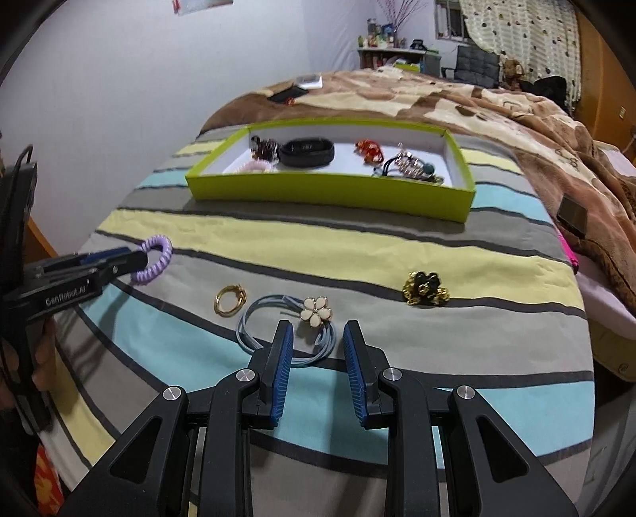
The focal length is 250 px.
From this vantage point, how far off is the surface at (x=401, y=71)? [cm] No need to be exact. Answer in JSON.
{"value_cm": 107}
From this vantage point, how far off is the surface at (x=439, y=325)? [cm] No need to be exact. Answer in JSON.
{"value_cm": 13}
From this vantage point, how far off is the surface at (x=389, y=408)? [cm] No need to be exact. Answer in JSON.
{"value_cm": 7}
